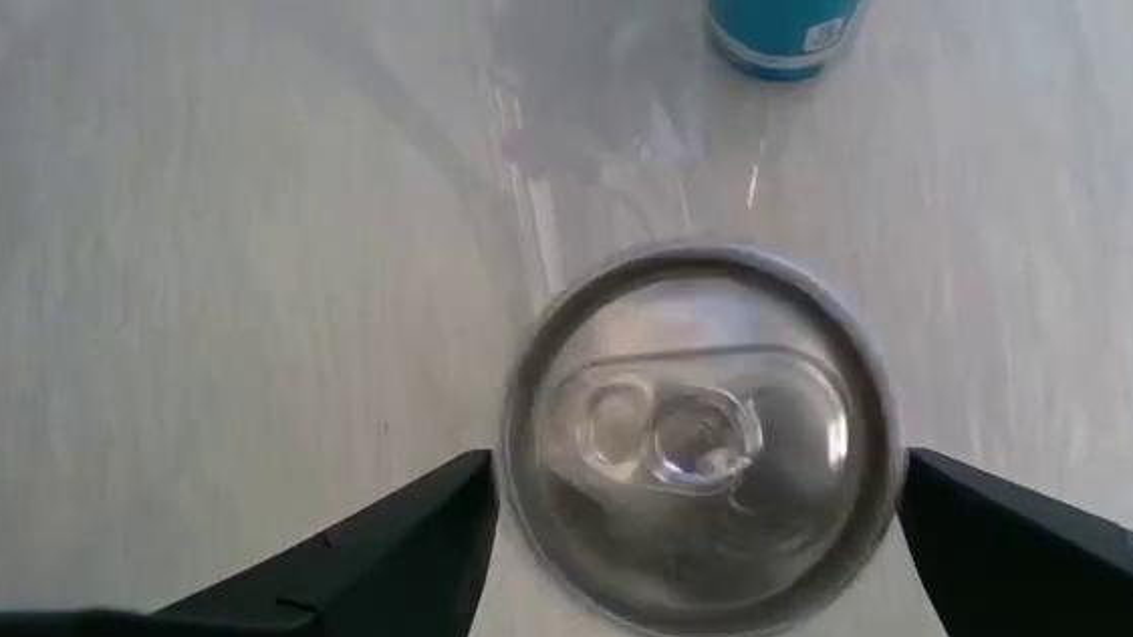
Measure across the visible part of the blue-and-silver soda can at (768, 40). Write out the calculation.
Physical span ≈ 3.9 cm
Edge pixels: (714, 40), (839, 40)
Span in the image = 839 - 714 = 125 px
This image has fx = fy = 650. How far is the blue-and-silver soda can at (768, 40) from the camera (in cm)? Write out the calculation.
Distance from the camera = focal length * physical span / span in the image = 650 * 3.9 / 125 = 20.3 cm
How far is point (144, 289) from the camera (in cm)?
23.2
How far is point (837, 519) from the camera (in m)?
0.086
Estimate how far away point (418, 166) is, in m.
0.227
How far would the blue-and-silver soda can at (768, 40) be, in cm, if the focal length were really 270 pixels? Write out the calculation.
Distance from the camera = focal length * physical span / span in the image = 270 * 3.9 / 125 = 8.4 cm
